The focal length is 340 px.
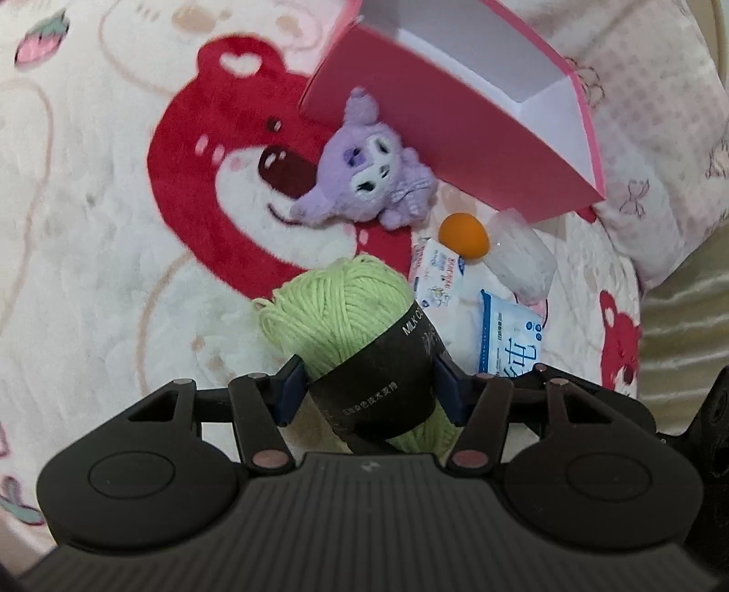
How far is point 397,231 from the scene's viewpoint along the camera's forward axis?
277mm

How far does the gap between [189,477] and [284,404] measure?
0.180 ft

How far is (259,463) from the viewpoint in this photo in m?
0.06

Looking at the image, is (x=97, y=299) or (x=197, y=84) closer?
(x=97, y=299)

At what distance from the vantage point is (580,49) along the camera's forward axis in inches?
12.03

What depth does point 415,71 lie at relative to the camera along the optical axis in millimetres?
188

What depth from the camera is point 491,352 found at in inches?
10.94

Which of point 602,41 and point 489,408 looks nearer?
point 489,408

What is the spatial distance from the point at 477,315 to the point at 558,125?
26.5 cm

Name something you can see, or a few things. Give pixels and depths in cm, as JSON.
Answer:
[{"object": "green yarn ball", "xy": [340, 314], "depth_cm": 14.0}, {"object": "open pink box", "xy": [447, 136], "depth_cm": 24.7}, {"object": "purple plush toy", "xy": [369, 182], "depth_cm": 23.1}, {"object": "white bed blanket", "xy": [91, 218], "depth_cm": 15.8}, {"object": "orange sponge", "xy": [465, 234], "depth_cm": 27.8}]

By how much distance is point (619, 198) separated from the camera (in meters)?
0.43

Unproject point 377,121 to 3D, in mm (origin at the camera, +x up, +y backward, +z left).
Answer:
(117, -229, -7)

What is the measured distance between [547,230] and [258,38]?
1.278 ft

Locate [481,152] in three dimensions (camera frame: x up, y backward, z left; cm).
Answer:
(10.7, -25.7, -9.4)

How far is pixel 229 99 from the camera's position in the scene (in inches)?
8.71

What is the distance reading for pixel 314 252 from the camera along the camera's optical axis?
0.23 m

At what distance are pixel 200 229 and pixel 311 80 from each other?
0.13 metres

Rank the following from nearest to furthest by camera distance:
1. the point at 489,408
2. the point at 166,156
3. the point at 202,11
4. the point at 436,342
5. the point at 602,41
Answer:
the point at 489,408, the point at 436,342, the point at 166,156, the point at 202,11, the point at 602,41
